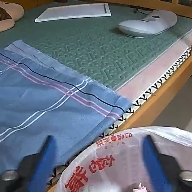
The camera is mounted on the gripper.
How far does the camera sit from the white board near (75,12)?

1.253 m

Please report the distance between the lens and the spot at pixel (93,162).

0.292 m

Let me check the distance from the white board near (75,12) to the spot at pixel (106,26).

0.439 m

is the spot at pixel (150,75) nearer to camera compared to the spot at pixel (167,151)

No

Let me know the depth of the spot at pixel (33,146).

0.360 m

